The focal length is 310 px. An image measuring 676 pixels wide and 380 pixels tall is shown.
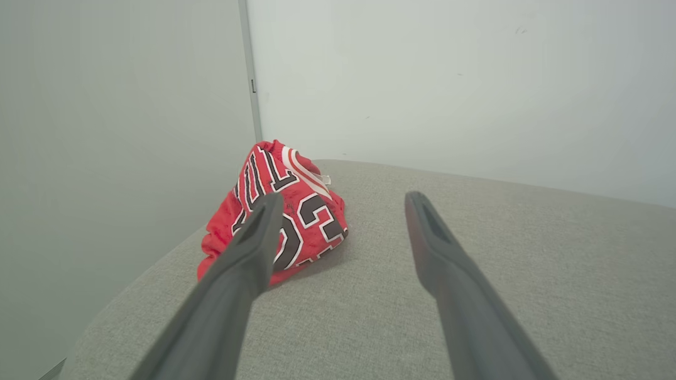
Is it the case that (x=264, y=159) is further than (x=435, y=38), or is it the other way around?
(x=435, y=38)

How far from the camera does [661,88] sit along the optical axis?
521 mm

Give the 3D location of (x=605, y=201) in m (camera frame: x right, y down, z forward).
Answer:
(0.408, 0.019, 0.435)

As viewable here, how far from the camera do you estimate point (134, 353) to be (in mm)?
271

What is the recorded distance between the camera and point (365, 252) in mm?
344

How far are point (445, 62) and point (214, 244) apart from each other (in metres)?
0.603

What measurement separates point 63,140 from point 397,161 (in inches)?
26.40

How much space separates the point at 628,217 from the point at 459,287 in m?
0.491

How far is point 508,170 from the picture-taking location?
2.292ft

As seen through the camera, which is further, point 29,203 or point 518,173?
point 518,173

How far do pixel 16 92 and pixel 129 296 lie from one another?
14.19 inches

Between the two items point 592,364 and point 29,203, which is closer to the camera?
point 592,364

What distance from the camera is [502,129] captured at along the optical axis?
0.667 meters

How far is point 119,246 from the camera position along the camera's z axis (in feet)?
2.002

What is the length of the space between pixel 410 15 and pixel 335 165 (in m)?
0.374

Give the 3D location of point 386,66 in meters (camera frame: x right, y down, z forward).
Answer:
(0.113, -0.293, 0.713)

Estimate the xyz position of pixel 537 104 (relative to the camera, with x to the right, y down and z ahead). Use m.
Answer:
(0.425, -0.183, 0.620)

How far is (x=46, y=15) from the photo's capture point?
0.442 meters

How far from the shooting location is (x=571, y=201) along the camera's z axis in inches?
17.31

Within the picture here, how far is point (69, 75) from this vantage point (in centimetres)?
48.5

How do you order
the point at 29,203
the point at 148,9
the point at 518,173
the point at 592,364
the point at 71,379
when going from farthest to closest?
the point at 518,173, the point at 148,9, the point at 29,203, the point at 71,379, the point at 592,364

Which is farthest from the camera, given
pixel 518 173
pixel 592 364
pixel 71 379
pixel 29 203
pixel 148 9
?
pixel 518 173

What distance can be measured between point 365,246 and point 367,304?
80 millimetres
